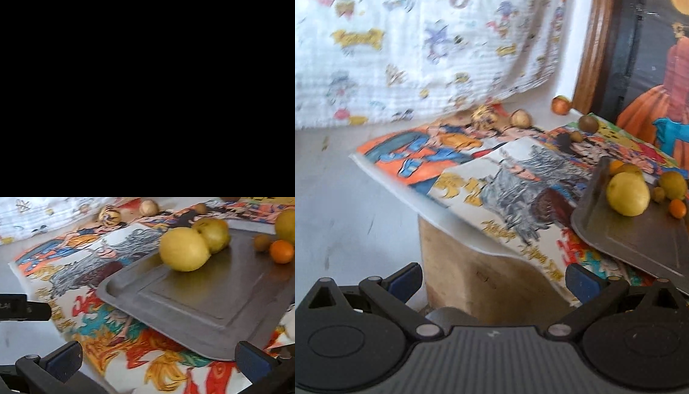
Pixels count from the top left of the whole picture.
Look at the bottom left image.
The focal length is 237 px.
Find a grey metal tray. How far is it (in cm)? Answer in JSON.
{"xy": [206, 308], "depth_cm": 23.1}
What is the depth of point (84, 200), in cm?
49.2
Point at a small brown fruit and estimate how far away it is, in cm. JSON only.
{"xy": [262, 242], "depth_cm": 30.2}
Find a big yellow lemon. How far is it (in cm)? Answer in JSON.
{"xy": [183, 249], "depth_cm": 27.5}
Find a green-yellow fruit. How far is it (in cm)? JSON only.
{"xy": [214, 234], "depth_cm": 30.4}
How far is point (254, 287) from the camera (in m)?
0.245
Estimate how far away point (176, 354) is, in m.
0.173
